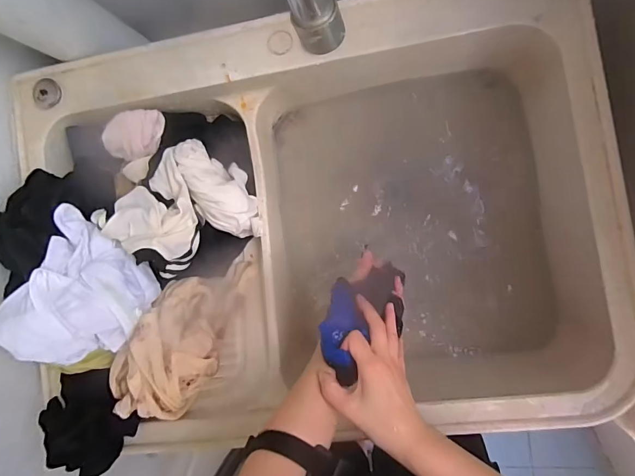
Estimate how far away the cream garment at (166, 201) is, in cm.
57.9
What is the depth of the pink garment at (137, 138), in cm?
61.8
